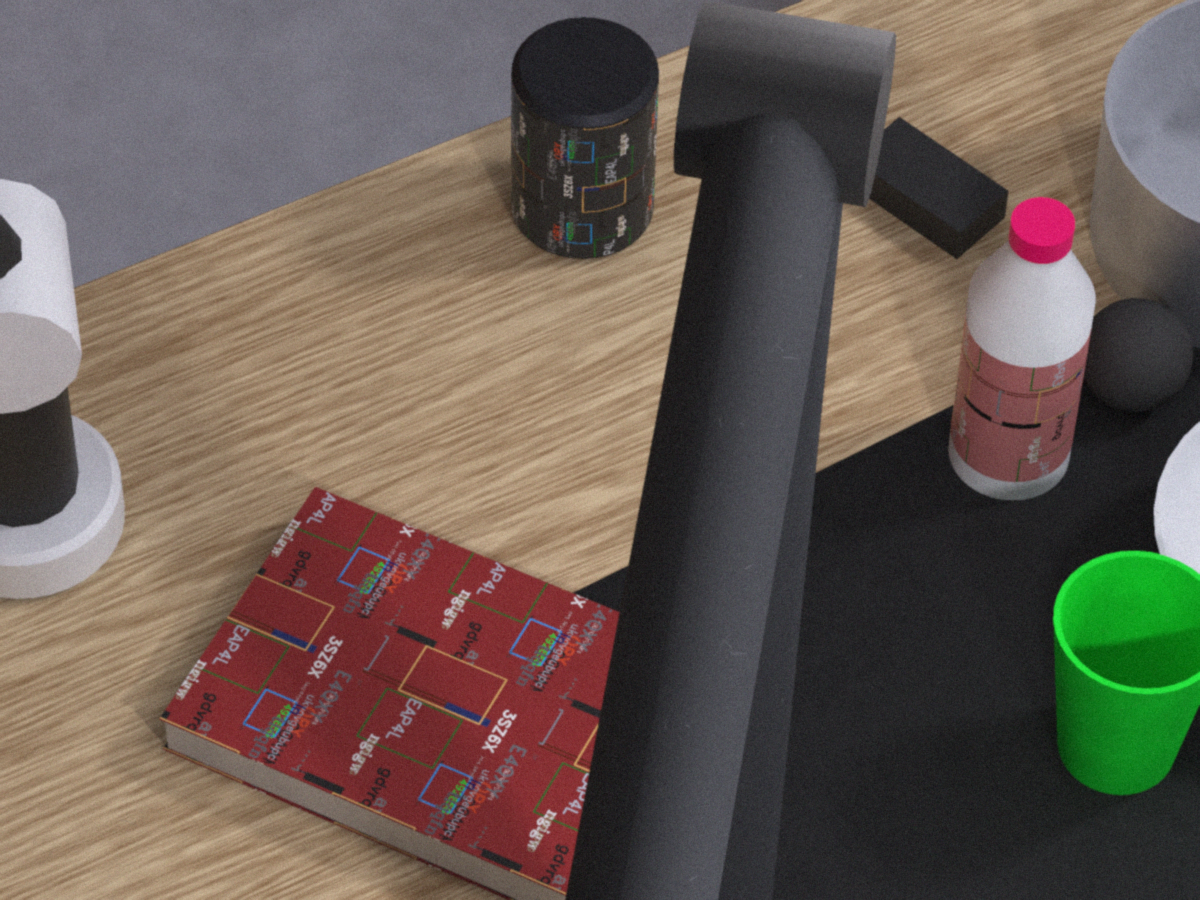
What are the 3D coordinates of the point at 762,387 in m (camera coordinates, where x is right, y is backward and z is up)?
(0.050, -1.361, 0.019)

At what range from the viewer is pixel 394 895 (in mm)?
2036

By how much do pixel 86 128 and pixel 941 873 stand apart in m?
1.548

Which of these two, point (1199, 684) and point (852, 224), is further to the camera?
point (852, 224)

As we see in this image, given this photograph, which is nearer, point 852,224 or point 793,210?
point 793,210

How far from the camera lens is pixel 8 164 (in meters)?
3.398

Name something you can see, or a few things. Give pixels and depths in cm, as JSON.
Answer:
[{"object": "cup", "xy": [1129, 645], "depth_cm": 207.8}, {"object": "block", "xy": [935, 190], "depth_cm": 227.3}]

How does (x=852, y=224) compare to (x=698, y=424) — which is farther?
(x=852, y=224)

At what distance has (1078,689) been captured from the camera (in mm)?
2011

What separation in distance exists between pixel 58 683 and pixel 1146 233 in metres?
0.583

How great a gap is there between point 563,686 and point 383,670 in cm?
8.5

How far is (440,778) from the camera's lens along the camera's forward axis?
6.706 ft

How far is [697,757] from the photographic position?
51.36 inches

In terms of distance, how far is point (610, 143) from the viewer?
7.204 feet

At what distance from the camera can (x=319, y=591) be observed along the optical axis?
6.913 feet

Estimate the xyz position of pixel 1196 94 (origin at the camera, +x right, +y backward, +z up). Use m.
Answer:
(0.313, -2.313, 0.187)

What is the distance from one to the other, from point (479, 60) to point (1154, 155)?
1231mm

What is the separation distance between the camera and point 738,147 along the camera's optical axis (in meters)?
1.401
